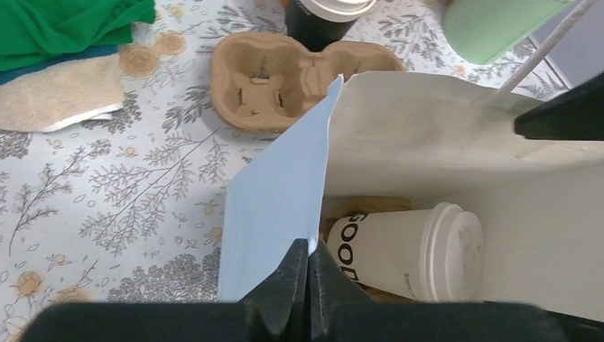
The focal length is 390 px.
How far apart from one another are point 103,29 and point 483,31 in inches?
17.32

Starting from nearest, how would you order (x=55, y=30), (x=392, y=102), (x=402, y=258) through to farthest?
1. (x=392, y=102)
2. (x=402, y=258)
3. (x=55, y=30)

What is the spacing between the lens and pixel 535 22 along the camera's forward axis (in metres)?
0.463

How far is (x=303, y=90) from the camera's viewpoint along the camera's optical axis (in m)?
0.404

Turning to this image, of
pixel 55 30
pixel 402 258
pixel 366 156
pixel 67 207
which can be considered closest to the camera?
pixel 366 156

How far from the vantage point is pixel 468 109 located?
183mm

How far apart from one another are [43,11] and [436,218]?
1.164 ft

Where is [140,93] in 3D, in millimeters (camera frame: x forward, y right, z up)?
(413, -167, 80)

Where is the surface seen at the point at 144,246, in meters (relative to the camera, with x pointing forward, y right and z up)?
(0.371, -0.150, -0.073)

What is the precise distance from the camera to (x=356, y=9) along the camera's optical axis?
14.92 inches

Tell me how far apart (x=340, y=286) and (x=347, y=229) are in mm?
252

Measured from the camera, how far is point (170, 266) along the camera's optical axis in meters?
0.372

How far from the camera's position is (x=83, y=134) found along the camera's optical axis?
15.22 inches

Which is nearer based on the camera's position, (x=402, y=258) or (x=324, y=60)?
(x=402, y=258)

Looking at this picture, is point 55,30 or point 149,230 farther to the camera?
point 149,230

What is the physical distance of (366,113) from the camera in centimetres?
18.5

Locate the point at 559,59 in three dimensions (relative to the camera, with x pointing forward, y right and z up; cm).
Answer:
(61.3, 41.4, 18.0)

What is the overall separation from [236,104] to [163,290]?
0.198 m

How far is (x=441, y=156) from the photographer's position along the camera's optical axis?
0.243 m

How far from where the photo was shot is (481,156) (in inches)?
9.52

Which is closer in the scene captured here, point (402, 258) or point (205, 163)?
point (402, 258)

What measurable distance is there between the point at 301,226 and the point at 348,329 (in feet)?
0.394

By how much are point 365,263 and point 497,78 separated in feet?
1.276
